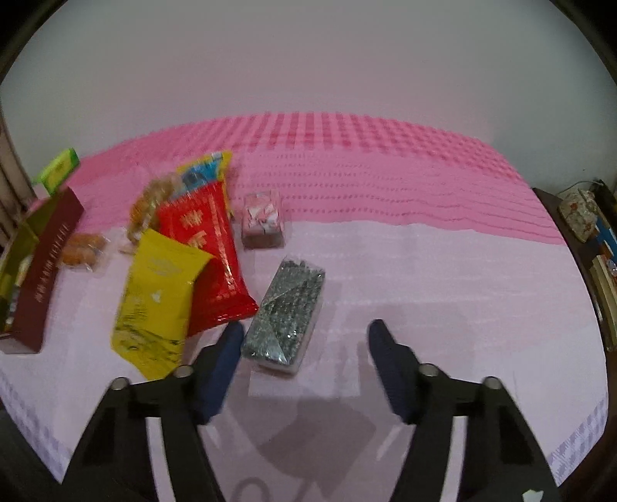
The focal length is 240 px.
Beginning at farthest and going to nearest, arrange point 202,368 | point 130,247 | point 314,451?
point 130,247 > point 314,451 > point 202,368

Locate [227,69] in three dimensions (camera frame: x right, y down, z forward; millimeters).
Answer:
(-145, -344, 303)

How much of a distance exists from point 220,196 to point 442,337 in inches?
7.54

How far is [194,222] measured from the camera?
15.8 cm

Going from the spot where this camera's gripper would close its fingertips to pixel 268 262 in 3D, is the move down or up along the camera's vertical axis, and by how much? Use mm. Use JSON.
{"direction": "up", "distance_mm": 37}

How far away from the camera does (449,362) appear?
13.1 cm

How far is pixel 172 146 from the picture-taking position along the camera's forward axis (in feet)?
1.048

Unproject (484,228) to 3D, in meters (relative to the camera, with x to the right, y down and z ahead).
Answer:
(0.191, -0.037, 0.206)

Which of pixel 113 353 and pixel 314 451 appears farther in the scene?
pixel 113 353

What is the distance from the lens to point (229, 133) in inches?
12.93

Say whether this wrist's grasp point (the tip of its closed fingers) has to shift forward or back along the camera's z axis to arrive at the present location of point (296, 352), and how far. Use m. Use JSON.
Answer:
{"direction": "back", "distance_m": 0.020}

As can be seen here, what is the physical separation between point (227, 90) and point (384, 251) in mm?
403

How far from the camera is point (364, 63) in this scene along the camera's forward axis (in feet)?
0.967

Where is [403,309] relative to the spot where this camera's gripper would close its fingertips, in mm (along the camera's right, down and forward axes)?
(66, -4, 26)

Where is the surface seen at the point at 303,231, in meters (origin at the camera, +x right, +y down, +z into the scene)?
(-0.004, -0.026, 0.197)

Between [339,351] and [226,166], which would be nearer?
[339,351]

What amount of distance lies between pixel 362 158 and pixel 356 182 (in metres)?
0.059

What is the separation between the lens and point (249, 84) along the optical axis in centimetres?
33.2

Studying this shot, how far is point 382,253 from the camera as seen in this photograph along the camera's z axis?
18.4 centimetres

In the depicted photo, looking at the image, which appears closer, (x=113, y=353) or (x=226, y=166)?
(x=113, y=353)

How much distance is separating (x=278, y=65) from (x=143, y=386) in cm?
45.5

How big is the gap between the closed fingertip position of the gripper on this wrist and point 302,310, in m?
0.015

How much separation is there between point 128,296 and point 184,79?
42.5cm

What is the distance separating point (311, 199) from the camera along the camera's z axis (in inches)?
8.77

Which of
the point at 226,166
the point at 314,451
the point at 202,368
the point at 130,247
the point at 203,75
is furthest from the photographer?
the point at 203,75

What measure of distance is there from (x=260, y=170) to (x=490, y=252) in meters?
0.264

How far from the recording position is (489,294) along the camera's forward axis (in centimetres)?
15.9
